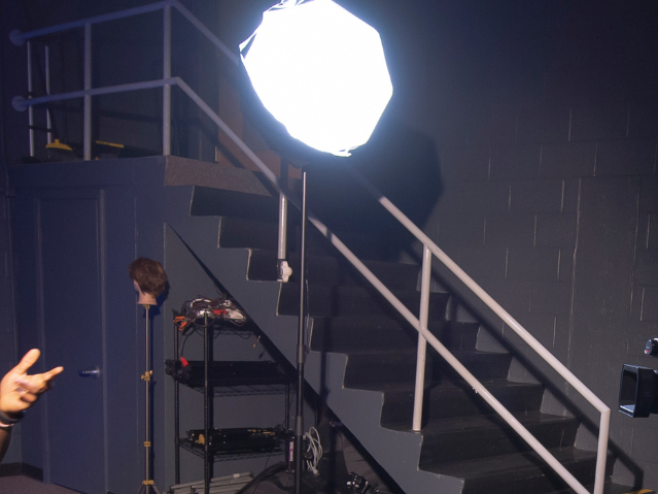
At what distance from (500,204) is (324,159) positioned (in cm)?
178

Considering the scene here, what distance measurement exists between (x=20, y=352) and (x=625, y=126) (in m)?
3.76

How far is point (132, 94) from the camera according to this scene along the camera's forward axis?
189 inches

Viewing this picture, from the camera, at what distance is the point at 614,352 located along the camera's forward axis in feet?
11.1

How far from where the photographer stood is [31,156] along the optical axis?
422 centimetres

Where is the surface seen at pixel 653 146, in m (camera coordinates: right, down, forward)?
(1.65, -0.51, 3.29)

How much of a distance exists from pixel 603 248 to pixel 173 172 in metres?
2.26

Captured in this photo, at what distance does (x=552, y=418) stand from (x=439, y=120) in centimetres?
188

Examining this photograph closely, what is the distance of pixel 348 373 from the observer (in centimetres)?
314

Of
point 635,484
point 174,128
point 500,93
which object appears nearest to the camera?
point 635,484

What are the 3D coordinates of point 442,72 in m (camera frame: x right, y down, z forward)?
(0.71, -1.07, 4.14)

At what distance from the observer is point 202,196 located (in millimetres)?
3554

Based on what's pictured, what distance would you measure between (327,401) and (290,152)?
1330mm

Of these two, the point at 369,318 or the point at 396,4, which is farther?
the point at 396,4

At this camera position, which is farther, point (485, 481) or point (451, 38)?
point (451, 38)

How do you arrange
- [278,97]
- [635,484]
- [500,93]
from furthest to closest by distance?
[500,93] → [635,484] → [278,97]

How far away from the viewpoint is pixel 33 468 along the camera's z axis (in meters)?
4.33

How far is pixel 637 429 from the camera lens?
3.28 metres

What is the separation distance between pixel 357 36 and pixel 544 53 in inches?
60.0

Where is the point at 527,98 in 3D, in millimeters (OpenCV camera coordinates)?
(1135, -838, 3757)

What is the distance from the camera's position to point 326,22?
2.56m

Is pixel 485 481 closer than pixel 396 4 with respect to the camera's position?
Yes

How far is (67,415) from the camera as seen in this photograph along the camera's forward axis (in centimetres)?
409
